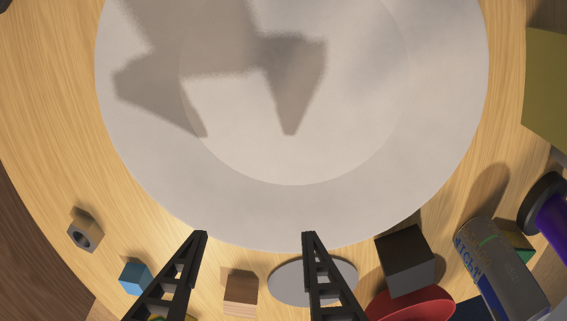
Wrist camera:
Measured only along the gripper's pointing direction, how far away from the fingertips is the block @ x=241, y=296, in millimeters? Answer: 38 millimeters
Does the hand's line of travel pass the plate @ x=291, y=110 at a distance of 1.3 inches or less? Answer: no
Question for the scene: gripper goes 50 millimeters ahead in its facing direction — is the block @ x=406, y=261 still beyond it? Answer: no
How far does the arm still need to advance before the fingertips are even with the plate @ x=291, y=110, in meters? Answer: 0.065 meters
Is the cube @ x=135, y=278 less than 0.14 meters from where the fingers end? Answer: no
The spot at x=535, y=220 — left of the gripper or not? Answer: no
